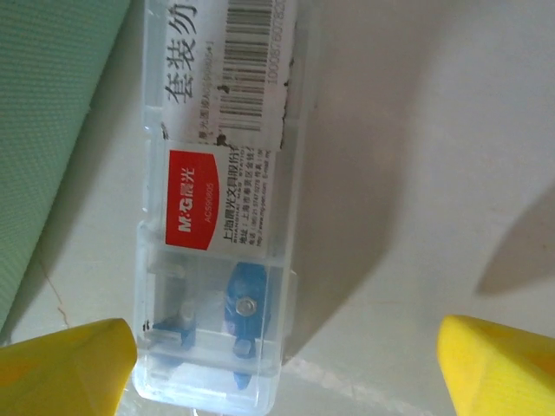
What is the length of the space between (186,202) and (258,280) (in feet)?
0.089

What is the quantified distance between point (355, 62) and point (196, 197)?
5.5 centimetres

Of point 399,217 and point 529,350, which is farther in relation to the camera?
point 399,217

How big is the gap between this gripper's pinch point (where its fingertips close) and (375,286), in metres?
0.030

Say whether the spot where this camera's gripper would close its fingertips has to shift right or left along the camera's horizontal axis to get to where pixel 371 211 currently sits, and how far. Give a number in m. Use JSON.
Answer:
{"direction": "right", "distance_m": 0.025}

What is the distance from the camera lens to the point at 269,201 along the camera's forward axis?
8.4 centimetres

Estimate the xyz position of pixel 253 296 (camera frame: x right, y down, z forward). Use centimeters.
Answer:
(-0.6, 2.3, 8.9)

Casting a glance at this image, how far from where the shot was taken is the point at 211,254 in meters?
0.087

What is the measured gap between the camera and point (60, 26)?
0.246 feet

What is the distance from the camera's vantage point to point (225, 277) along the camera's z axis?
8.9 centimetres

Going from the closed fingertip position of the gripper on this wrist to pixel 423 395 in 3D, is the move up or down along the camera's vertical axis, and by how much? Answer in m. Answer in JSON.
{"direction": "down", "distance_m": 0.022}

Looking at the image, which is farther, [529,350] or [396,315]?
[396,315]

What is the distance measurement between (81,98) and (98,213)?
0.035 m

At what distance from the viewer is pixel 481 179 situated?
0.299ft

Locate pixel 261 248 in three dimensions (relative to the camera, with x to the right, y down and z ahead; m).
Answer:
(-0.004, 0.010, 0.086)

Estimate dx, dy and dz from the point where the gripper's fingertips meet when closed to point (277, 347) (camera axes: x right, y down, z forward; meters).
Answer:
(-0.002, 0.004, 0.002)

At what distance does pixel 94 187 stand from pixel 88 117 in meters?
0.021

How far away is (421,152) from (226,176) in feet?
0.172

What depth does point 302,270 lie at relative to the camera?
101mm

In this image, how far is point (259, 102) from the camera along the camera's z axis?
0.264 ft

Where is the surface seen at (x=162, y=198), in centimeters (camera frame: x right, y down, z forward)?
(-3.0, -0.2, 8.8)

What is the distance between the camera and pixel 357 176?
95 mm

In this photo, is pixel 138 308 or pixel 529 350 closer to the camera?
pixel 529 350

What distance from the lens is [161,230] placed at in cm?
8.8

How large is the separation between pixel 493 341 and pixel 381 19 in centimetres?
8.2
